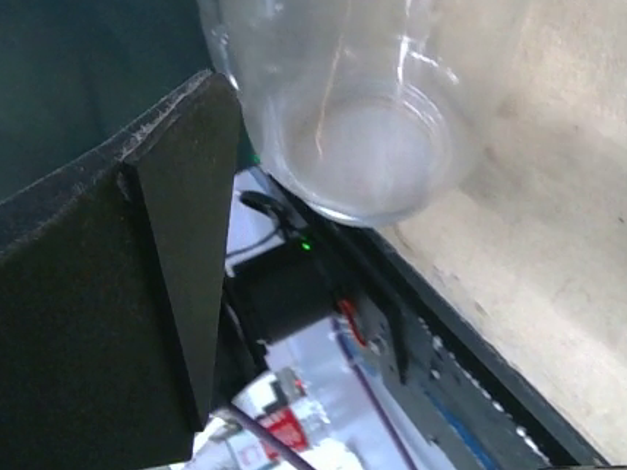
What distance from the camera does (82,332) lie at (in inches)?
3.57

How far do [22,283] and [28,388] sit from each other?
0.041ft

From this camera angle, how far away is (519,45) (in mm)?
159

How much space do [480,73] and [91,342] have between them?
12.2cm

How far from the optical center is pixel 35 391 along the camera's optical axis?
0.08 metres

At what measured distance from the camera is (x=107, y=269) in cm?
9.6

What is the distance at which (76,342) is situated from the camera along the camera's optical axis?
8.9 cm

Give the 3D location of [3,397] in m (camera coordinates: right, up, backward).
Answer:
(-0.034, -0.018, -0.078)

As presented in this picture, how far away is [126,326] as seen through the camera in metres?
0.10

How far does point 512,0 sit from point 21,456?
0.14 metres

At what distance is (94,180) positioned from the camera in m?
0.10

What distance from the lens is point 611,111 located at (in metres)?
0.14

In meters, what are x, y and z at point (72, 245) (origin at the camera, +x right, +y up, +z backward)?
(-0.031, -0.001, -0.090)

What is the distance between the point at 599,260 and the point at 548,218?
2.0 cm

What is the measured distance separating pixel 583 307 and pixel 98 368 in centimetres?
12.2

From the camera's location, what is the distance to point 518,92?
16.5 centimetres

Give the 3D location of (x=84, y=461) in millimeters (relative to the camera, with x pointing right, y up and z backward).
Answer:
(-30, -30, -92)
